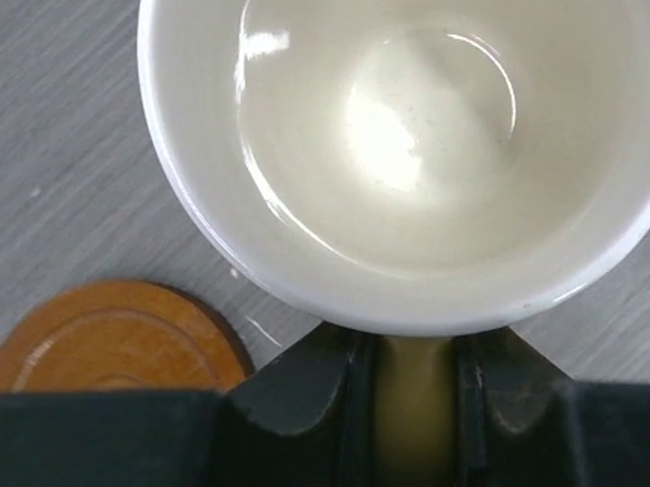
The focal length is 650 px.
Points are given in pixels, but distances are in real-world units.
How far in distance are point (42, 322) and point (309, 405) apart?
0.211 m

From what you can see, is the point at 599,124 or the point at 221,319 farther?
the point at 221,319

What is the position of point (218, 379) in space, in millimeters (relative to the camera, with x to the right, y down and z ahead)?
(-37, 49, 244)

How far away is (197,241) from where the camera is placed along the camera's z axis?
0.858 ft

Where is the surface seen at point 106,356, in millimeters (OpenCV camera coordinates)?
(-79, 42, 257)

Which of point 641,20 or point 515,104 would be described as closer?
point 641,20

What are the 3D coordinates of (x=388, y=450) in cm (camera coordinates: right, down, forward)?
(1.0, 3.2, 10.2)

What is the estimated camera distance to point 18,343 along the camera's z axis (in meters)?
0.265

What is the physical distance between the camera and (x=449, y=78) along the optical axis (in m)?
0.134

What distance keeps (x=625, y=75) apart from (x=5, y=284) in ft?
0.836

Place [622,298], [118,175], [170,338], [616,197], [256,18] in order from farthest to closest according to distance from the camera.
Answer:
[118,175] > [170,338] > [622,298] > [256,18] > [616,197]

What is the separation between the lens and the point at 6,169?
286mm

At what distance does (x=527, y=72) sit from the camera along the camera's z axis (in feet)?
0.412

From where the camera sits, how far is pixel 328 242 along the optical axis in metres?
0.117

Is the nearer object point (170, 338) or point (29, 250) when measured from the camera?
point (170, 338)

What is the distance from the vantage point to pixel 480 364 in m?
0.091

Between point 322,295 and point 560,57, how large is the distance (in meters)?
0.064

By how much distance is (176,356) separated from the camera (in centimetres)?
24.9

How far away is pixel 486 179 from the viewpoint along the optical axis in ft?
0.433

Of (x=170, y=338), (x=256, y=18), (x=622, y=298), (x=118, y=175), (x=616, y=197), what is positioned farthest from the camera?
(x=118, y=175)

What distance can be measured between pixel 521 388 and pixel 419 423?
2.3 cm

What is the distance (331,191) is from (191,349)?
0.138 metres

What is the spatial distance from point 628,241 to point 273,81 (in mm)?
69
